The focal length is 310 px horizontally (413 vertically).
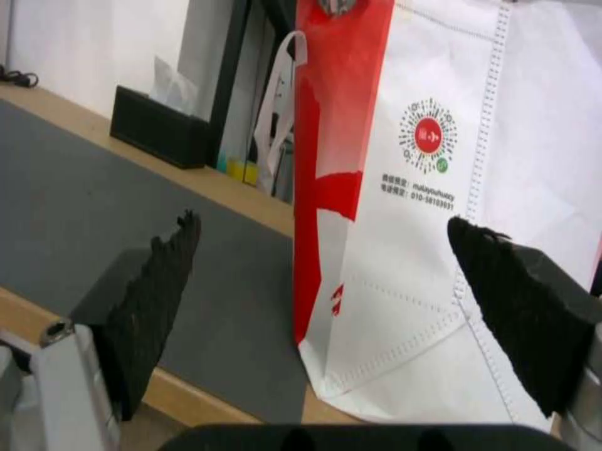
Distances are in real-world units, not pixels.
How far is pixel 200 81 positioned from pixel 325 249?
3.050 feet

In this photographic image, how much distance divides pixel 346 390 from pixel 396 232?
0.116 meters

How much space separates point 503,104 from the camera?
23.8 centimetres

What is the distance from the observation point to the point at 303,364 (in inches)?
12.23

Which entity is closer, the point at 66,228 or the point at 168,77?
the point at 66,228

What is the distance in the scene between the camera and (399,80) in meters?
0.247

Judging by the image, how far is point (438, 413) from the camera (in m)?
0.263

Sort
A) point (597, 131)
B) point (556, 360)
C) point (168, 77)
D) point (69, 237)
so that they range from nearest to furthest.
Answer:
point (556, 360) < point (597, 131) < point (69, 237) < point (168, 77)

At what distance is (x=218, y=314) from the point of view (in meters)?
0.324

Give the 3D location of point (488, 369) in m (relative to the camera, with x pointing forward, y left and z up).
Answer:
(0.263, -0.164, -0.097)

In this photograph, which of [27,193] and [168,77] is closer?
[27,193]

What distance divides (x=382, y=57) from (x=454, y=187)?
9.9 cm

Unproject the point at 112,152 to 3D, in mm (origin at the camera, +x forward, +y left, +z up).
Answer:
(590, 372, 105)

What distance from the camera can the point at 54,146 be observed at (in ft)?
1.664

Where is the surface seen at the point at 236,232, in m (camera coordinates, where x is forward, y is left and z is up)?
(0.537, 0.117, -0.011)

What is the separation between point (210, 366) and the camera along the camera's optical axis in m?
0.257

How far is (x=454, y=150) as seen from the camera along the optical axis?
0.808 feet

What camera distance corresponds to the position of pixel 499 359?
10.10 inches

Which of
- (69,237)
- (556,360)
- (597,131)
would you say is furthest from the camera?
(69,237)

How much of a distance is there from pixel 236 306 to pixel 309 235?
0.429 ft

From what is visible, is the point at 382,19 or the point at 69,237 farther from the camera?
the point at 69,237

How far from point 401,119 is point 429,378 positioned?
0.173m

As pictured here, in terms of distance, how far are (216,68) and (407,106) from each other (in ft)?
3.241
